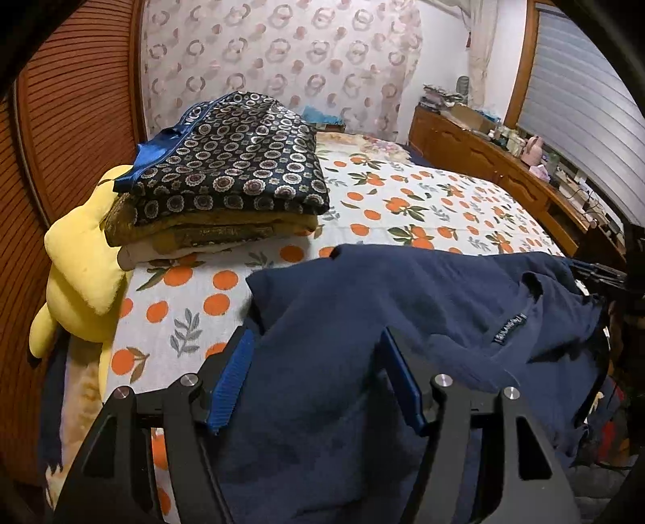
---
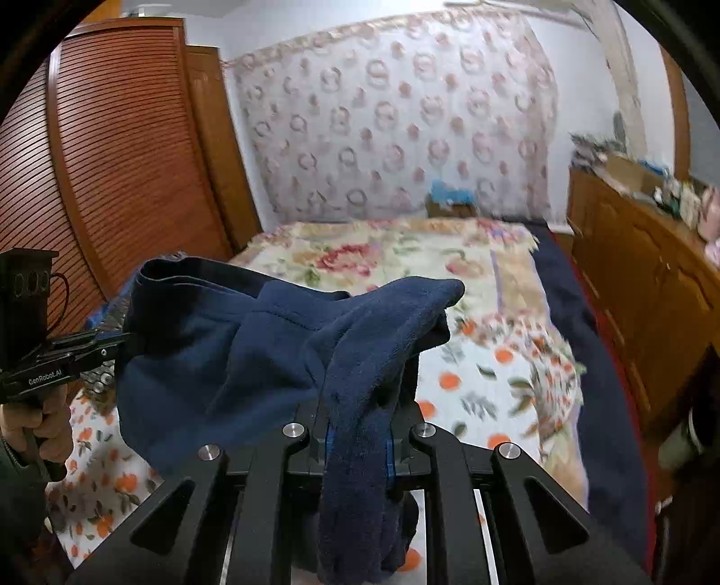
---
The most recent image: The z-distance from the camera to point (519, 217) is 159 cm.
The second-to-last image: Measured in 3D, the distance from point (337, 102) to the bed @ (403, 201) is 184 cm.
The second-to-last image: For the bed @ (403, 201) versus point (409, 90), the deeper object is point (409, 90).
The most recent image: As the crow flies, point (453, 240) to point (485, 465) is 112 cm.
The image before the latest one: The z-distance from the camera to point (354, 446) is 9 cm.
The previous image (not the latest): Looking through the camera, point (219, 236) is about 18 cm away.
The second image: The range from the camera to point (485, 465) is 6 cm.
